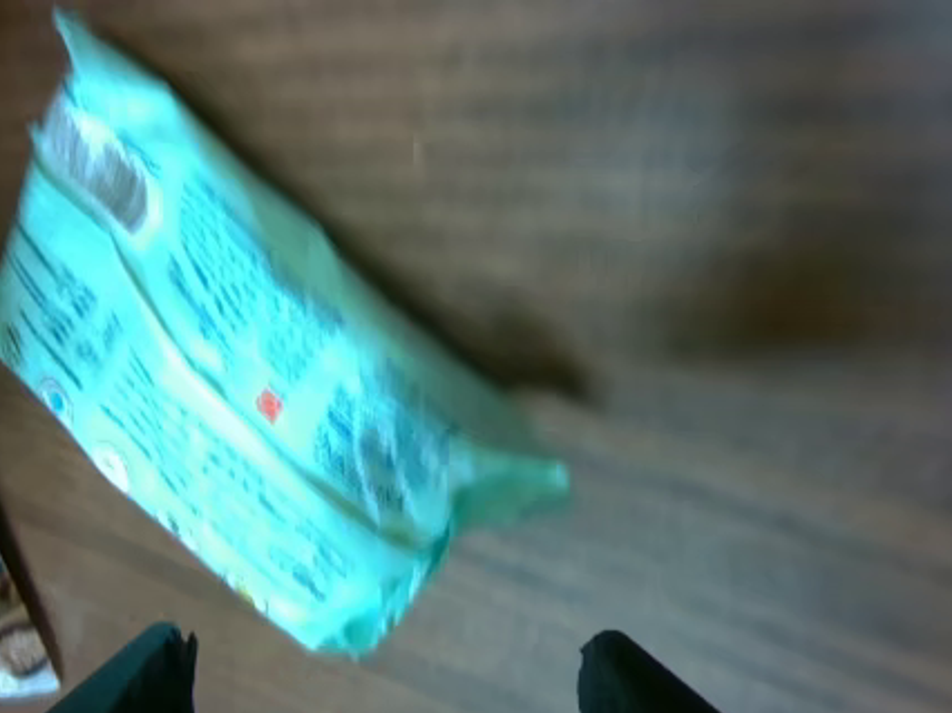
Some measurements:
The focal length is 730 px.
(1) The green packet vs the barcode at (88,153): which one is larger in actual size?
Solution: the green packet
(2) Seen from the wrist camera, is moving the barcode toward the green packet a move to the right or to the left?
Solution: right
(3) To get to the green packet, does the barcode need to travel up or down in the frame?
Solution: down
